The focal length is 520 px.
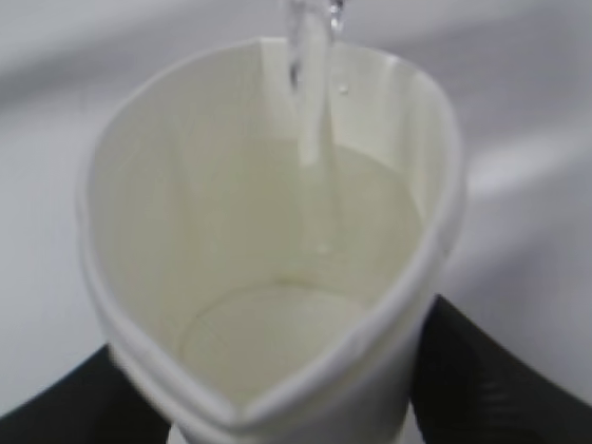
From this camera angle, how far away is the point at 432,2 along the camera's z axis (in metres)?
0.368

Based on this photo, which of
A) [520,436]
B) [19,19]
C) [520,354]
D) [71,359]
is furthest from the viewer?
[19,19]

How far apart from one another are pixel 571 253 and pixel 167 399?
7.11 inches

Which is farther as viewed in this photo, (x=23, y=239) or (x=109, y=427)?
(x=23, y=239)

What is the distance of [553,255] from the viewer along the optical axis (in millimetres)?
217

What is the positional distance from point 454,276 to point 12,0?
20.26 inches

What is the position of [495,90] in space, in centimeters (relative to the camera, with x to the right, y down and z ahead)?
(11.3, -7.5, 29.4)

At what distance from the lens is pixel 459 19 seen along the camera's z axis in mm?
347

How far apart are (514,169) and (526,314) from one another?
81 millimetres

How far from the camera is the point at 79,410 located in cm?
7.4

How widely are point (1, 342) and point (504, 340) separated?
0.217 metres

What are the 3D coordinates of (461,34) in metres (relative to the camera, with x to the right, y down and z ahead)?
(0.108, -0.122, 0.336)

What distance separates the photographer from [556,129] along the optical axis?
0.265m

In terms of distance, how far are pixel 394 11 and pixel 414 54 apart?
0.192 feet

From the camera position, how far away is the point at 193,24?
410mm

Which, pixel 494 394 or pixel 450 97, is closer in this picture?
pixel 494 394

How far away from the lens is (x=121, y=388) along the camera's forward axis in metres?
0.081

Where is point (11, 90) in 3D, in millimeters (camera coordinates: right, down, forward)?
(-215, -100, 394)

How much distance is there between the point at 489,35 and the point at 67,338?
0.978 ft

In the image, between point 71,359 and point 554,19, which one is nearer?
point 71,359

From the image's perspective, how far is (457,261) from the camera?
0.734ft

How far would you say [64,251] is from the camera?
27.0 centimetres

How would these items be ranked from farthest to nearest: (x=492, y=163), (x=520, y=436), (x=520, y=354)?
1. (x=492, y=163)
2. (x=520, y=354)
3. (x=520, y=436)
